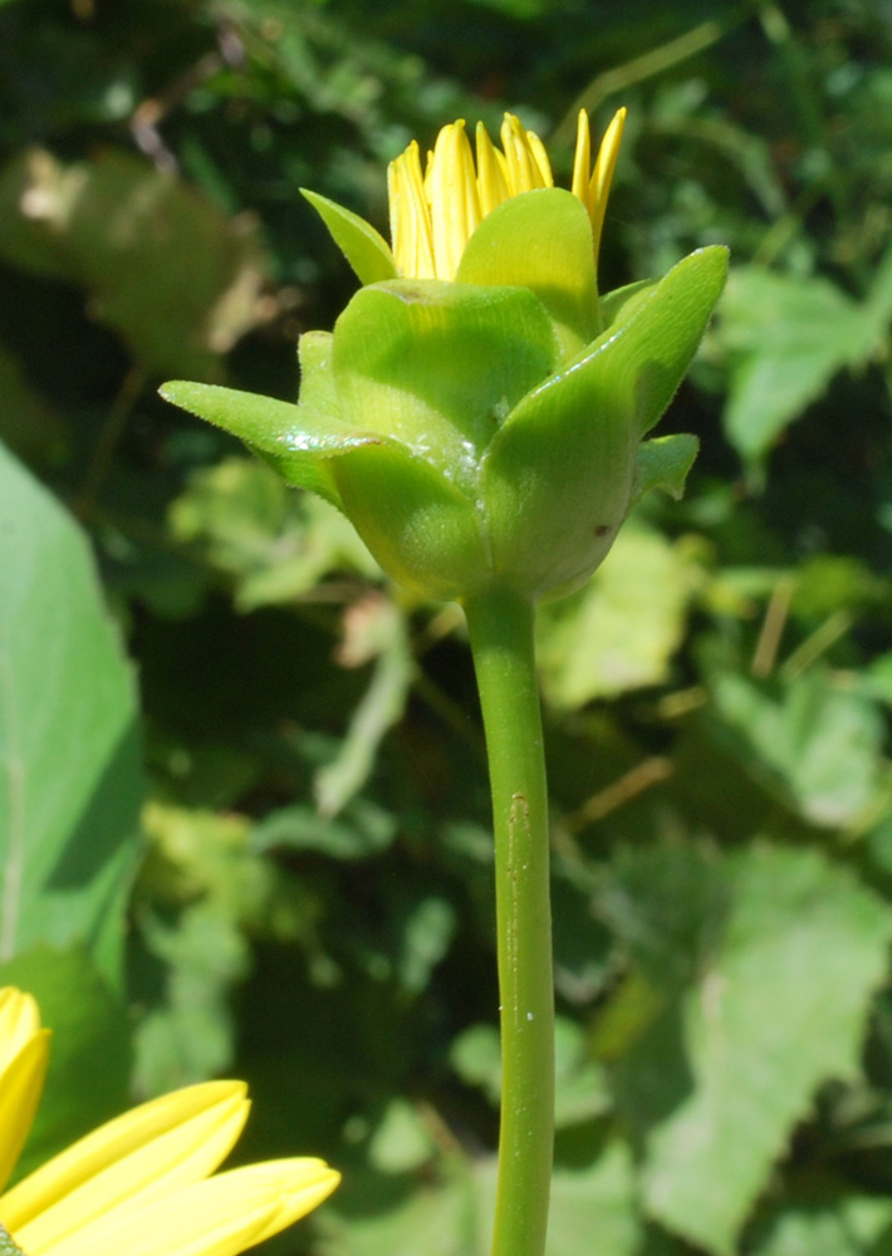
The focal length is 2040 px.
i need the depth for the yellow petal at pixel 451,199
Give it in m. -> About 0.141 meters
The leafy bract at pixel 558,482 width? Give it in m. -> About 0.010 meters
Ignore everything else; how wide is the yellow petal at pixel 451,199? Give it in m. -> About 0.003 meters
